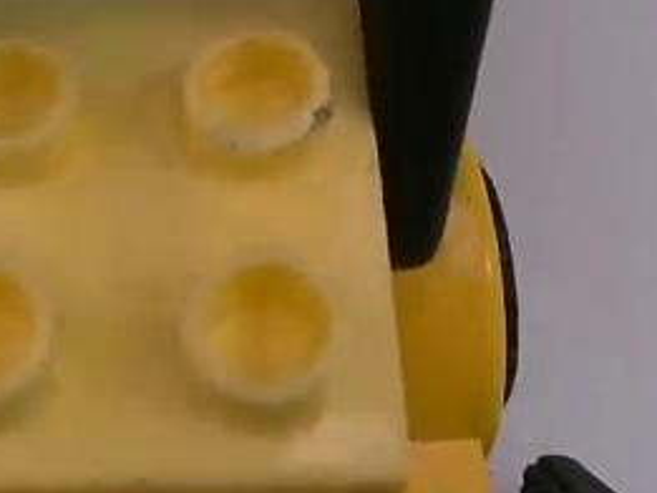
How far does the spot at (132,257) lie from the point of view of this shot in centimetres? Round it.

approx. 7 centimeters

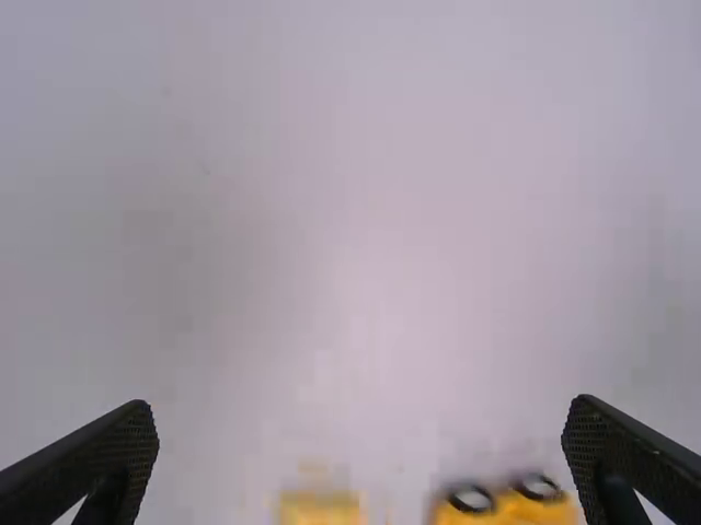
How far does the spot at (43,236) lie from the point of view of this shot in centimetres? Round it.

approx. 22 centimeters

